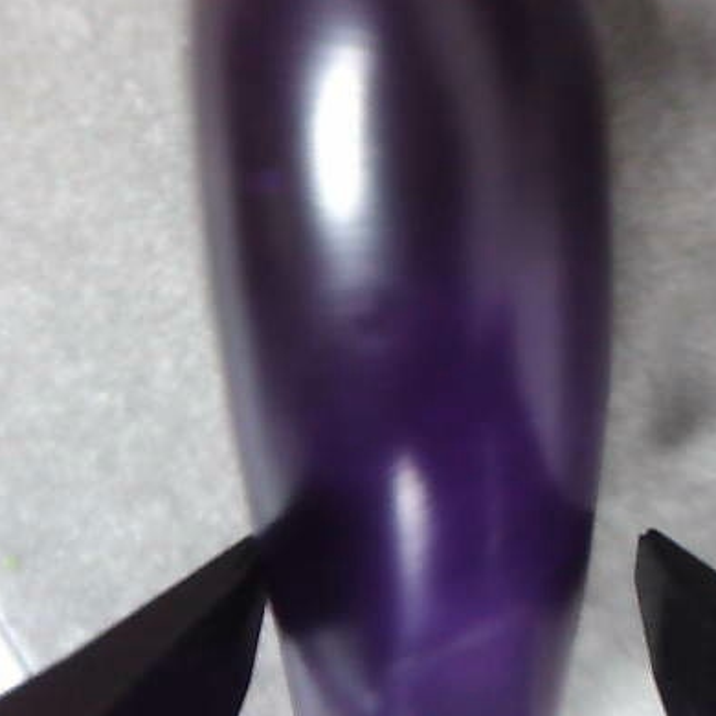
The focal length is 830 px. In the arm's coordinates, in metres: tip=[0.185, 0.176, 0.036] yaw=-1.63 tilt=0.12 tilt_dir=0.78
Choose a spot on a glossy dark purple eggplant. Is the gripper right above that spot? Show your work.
Glossy dark purple eggplant: pixel (402, 142)
Spot straight below the gripper: (458, 559)
Error right in the image ≈ -0.005 m
Error up in the image ≈ 0.061 m
Image right, in the arm's axes = (cos(yaw), sin(yaw)) = (cos(-1.63), sin(-1.63)) = (-0.059, -0.998)
Image up, in the arm's axes = (-sin(yaw), cos(yaw)) = (0.998, -0.059)
Move = error right × image right + error up × image up = -0.005 × (-0.059, -0.998) + 0.061 × (0.998, -0.059) = (0.061, 0.001) m
New position = tip + move = (0.185, 0.176) + (0.061, 0.001) = (0.246, 0.177) m
Length of the move = √(0.061² + 0.001²) = 0.061 m
Lined up (within 0.02 m)? 0.061 ≥ 0.02, so no
